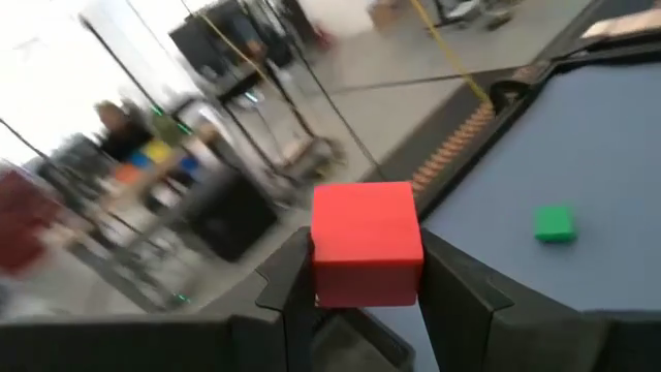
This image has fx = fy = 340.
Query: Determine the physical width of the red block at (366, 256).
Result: 1.2 inches
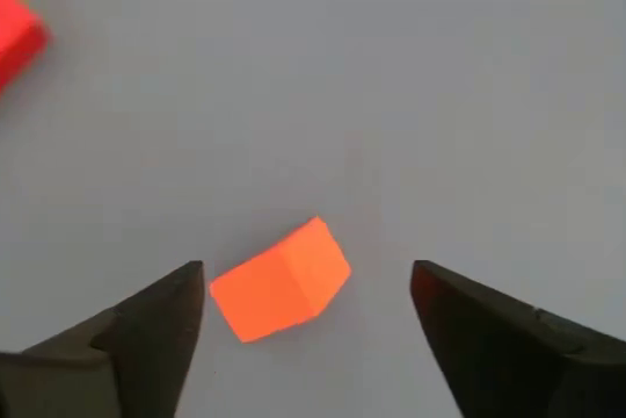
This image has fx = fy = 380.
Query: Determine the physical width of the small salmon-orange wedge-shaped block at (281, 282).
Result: 1.2 inches
